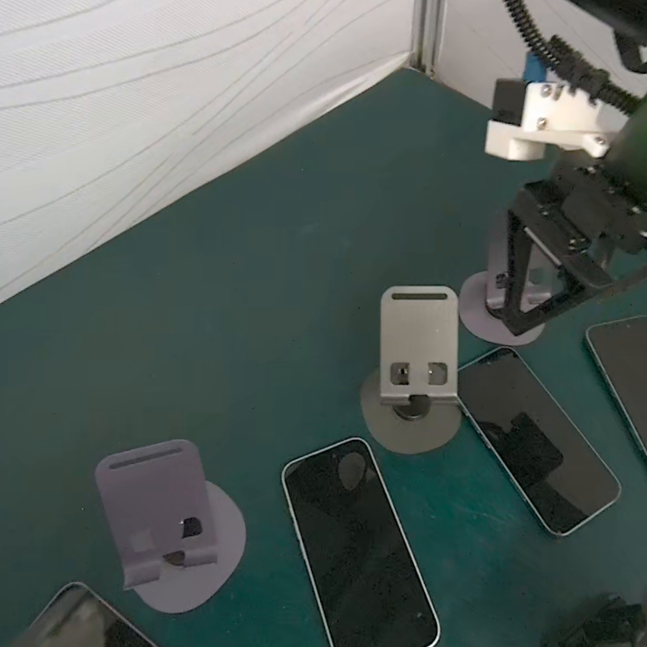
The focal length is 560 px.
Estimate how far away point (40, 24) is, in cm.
44.8
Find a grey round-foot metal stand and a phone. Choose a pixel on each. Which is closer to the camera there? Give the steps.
Grey round-foot metal stand: at (417, 435), depth ≈ 45.7 cm
Phone: at (373, 601), depth ≈ 38.2 cm
Depths: 38.2 < 45.7
Answer: phone
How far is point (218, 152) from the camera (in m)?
0.646
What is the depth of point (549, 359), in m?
0.503
